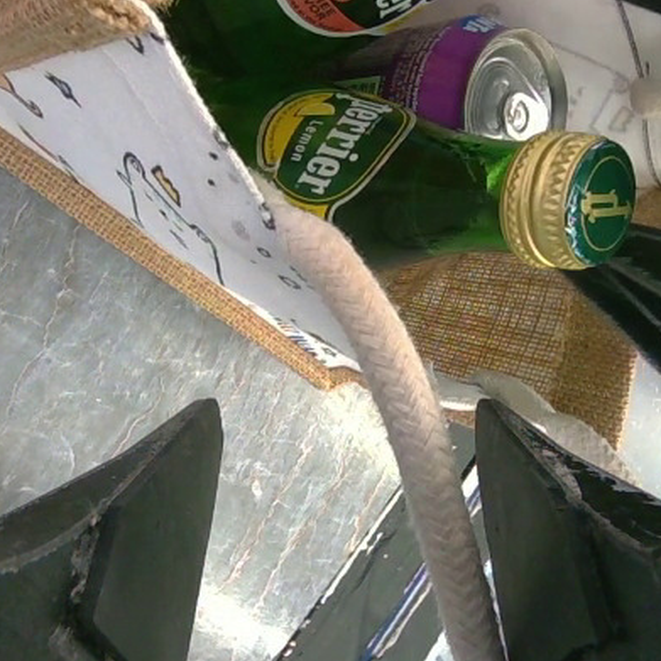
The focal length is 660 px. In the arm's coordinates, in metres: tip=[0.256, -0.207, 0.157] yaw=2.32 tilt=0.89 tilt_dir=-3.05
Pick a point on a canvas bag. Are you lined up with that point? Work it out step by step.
Canvas bag: at (92, 114)
Where the gripper would land, going straight down: (124, 308)
Error right in the image ≈ -0.038 m
Error up in the image ≈ 0.065 m
Image right, in the arm's axes = (cos(yaw), sin(yaw)) = (cos(2.32), sin(2.32)) = (-0.681, 0.732)
Image up, in the arm's axes = (-sin(yaw), cos(yaw)) = (-0.732, -0.681)
Move = error right · image right + error up · image up = -0.038 · (-0.681, 0.732) + 0.065 · (-0.732, -0.681) = (-0.022, -0.072) m
Target = tip + move = (0.256, -0.207) + (-0.022, -0.072) = (0.234, -0.279) m
Length of the move = √((-0.022)² + (-0.072)²) = 0.075 m
Lined up (within 0.02 m)? 0.075 ≥ 0.02, so no
